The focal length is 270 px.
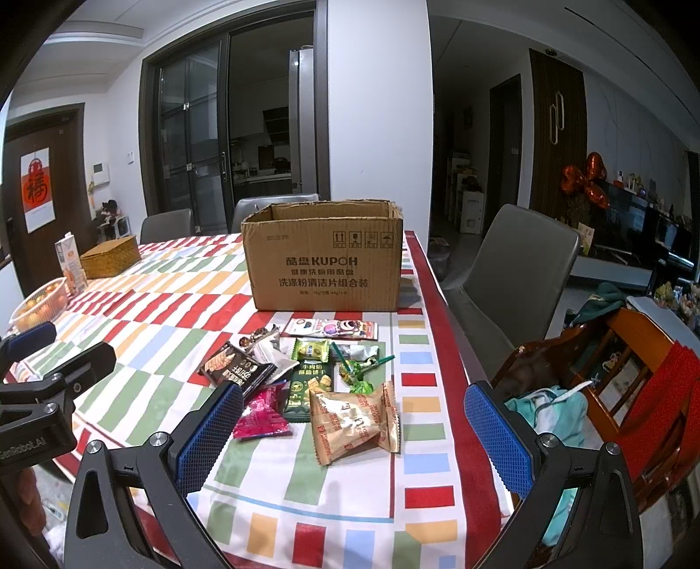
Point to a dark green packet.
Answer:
(309, 388)

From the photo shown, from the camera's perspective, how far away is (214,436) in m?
0.078

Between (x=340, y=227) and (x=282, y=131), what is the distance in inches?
148.03

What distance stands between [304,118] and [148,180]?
135.1 centimetres

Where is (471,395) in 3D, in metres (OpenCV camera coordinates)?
(0.049, 0.039, 0.101)

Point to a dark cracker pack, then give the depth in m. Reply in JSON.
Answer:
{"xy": [239, 368], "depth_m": 0.258}

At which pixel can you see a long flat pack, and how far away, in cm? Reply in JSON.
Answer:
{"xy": [330, 328], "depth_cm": 37.4}

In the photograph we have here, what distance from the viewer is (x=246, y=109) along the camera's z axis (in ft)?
9.586

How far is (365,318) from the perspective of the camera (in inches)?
16.14

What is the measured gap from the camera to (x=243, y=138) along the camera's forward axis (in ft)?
10.588

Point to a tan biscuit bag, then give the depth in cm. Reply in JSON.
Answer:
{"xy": [355, 423], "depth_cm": 21.0}

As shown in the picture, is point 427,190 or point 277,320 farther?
point 427,190

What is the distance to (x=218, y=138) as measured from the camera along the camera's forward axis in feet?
4.702

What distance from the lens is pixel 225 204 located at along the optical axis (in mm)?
1683

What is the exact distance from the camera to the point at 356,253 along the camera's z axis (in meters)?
0.369

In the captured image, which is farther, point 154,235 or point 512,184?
point 512,184

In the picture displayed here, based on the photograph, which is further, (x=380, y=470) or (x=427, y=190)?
(x=427, y=190)

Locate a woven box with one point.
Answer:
(110, 256)

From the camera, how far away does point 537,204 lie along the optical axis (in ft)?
6.517

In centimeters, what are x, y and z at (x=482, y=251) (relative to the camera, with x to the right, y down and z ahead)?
(44.5, -17.4, 85.1)

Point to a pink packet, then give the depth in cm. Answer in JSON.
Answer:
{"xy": [260, 416], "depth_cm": 22.7}

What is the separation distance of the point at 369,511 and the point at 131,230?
2.652 m

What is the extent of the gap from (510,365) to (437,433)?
0.815 ft
